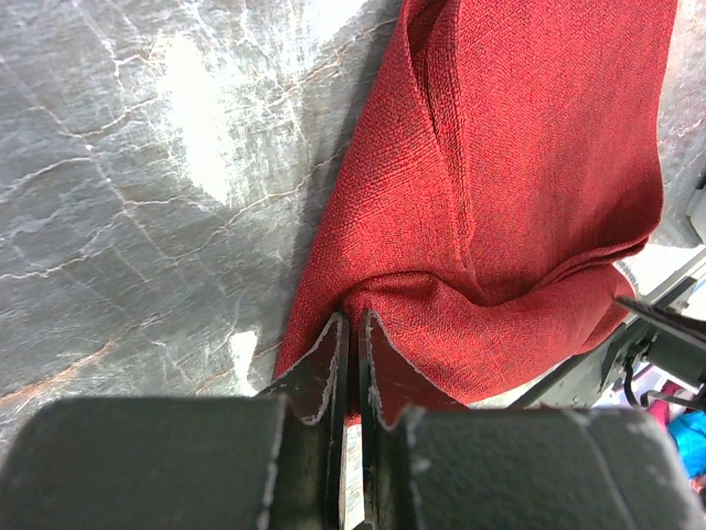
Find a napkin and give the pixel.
<519, 188>
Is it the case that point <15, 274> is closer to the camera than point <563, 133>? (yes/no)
Yes.
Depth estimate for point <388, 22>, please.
Approximately 117mm.
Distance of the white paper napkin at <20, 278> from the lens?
I don't see a white paper napkin.
